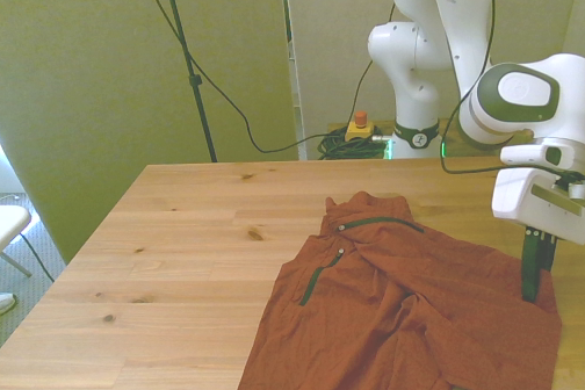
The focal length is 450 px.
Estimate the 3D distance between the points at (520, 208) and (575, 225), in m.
0.136
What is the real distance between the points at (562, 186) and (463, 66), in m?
0.261
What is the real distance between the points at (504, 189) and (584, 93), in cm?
18.0
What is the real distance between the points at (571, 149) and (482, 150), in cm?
16.3
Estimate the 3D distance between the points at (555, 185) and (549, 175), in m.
0.028
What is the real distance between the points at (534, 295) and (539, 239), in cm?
7.5
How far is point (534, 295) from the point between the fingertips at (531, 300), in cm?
1.5
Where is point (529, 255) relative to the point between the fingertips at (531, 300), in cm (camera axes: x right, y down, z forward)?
-0.3, -6.0, -0.2
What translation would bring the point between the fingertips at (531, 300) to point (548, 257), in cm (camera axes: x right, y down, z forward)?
2.5, -5.8, 0.3
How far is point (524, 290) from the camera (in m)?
0.621
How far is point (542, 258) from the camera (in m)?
0.615
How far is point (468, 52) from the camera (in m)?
0.744
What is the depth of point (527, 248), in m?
0.622
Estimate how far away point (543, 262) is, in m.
0.617
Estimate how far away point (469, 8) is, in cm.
70.7
